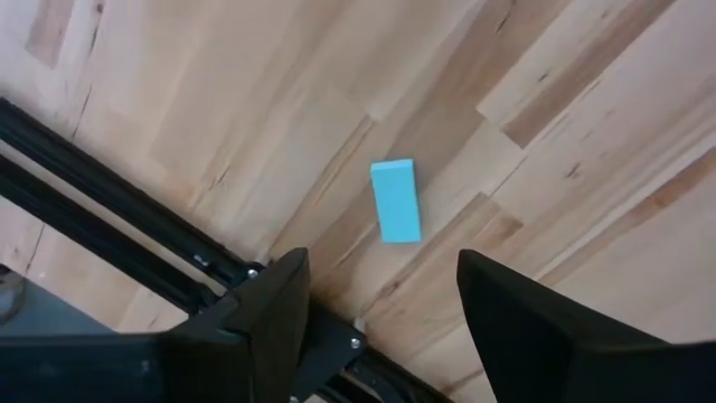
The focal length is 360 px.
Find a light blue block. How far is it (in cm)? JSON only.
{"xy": [392, 172], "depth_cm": 25.6}
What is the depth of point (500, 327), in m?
0.081
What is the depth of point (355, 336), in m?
0.313
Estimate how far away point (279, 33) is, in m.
0.240
